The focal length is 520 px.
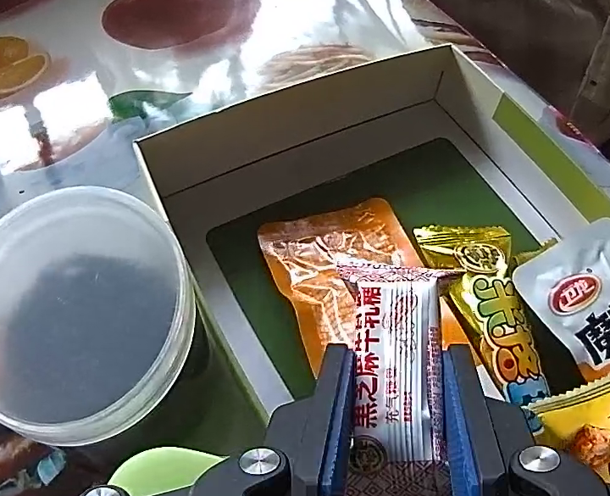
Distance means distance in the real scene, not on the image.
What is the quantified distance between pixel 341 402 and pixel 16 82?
0.854 feet

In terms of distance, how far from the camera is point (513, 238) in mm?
203

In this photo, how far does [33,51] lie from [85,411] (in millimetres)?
248

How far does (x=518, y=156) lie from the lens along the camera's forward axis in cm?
20.9

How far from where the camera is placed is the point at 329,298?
173 millimetres

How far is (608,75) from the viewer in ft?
1.543

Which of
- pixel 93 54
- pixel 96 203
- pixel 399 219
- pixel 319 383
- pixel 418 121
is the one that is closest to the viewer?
pixel 319 383

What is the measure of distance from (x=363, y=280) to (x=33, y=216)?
93 millimetres

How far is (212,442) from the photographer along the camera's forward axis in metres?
0.160

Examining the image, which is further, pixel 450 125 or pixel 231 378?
pixel 450 125

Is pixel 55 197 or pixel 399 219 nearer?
pixel 55 197

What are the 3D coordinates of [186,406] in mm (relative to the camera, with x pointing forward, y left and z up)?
(164, 40, -52)

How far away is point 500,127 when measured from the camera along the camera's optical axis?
0.212 meters

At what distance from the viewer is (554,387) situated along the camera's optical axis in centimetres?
14.9

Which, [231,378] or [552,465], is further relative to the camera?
[231,378]

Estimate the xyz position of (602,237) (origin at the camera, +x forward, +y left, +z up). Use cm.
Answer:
(17.1, -11.0, 0.3)

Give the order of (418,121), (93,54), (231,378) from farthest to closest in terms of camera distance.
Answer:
(93,54) → (418,121) → (231,378)

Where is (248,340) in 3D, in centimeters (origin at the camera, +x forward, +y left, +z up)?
(17.7, 2.0, -3.2)

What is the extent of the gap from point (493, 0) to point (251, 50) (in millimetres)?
347

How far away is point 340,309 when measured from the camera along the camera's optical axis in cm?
17.0

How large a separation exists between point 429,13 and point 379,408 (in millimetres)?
264

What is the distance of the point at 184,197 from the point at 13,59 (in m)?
0.169

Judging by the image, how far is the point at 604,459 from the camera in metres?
0.122
